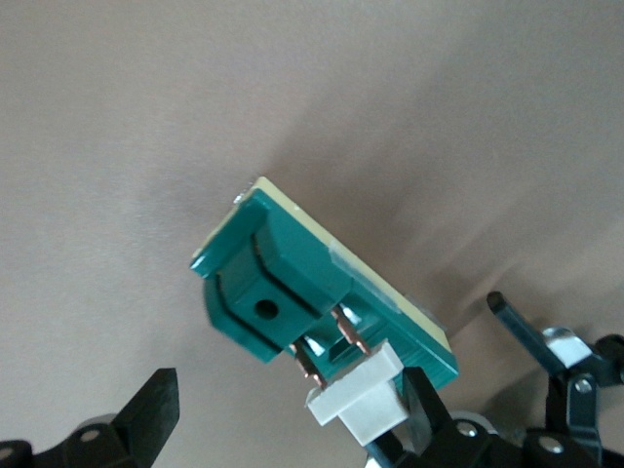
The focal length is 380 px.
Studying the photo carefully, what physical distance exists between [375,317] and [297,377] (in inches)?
3.03

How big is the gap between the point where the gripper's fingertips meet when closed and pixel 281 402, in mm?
60

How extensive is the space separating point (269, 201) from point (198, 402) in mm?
136

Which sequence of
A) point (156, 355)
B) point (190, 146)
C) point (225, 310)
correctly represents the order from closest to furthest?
point (225, 310) < point (190, 146) < point (156, 355)

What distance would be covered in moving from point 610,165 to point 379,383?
0.132 meters

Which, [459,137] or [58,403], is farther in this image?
[58,403]

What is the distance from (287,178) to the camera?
16.3cm

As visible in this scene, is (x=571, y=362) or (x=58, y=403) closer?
(x=571, y=362)

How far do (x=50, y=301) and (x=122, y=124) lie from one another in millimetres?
103

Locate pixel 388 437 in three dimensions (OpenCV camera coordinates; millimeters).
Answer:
(37, 101, 187)

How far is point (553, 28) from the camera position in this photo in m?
0.138

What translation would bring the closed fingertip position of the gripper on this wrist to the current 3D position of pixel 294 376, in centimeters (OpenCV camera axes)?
(0.0, 1.7, 4.2)

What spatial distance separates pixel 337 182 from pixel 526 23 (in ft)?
0.299

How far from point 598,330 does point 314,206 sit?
158 millimetres

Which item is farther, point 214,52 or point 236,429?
point 236,429

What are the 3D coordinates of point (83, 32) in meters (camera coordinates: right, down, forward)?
(-0.088, -0.077, 0.142)

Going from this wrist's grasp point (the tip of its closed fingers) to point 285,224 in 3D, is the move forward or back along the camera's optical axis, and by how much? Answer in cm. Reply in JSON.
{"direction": "back", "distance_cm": 2.0}

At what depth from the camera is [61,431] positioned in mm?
226

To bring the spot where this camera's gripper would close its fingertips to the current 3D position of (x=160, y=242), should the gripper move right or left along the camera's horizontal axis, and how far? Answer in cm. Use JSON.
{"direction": "left", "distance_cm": 6.1}

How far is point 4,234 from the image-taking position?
17.6cm

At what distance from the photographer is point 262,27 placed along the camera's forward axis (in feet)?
0.461

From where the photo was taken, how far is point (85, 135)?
0.157m

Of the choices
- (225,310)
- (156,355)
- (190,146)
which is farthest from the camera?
(156,355)

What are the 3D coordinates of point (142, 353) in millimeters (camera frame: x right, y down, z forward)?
(-92, 63, 201)

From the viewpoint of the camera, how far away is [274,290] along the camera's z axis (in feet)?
0.432

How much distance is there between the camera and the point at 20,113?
0.507 feet

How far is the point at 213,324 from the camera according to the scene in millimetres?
139
